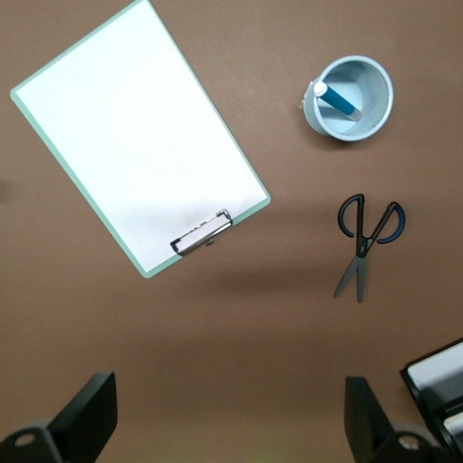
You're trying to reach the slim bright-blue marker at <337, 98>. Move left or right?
right
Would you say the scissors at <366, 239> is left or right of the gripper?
right
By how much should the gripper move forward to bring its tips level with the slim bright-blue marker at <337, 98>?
305 mm
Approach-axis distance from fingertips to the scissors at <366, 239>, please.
408 mm
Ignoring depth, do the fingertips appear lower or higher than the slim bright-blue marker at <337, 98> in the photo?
lower
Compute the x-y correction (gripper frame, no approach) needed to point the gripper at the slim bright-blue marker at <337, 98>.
right: 103 mm, up: 192 mm
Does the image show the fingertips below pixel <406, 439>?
no
